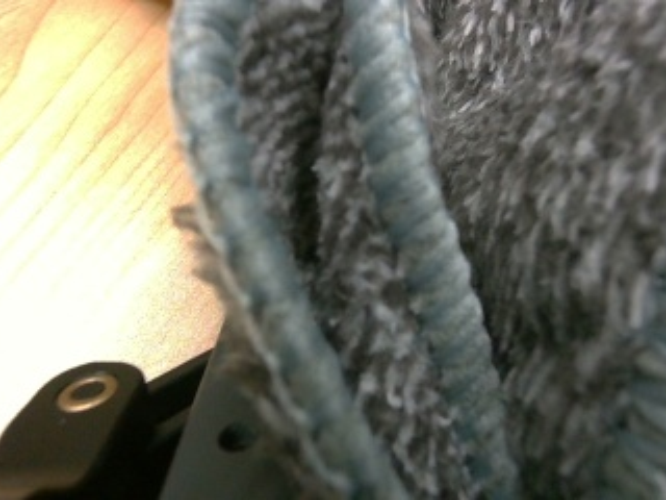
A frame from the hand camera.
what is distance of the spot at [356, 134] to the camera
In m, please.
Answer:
0.064
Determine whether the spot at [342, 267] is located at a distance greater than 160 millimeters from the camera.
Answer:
No.
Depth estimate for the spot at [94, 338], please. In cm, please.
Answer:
9.9
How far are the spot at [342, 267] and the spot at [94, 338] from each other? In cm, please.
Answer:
6.4
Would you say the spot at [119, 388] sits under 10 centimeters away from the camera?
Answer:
Yes.
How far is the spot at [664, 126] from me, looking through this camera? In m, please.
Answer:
0.052
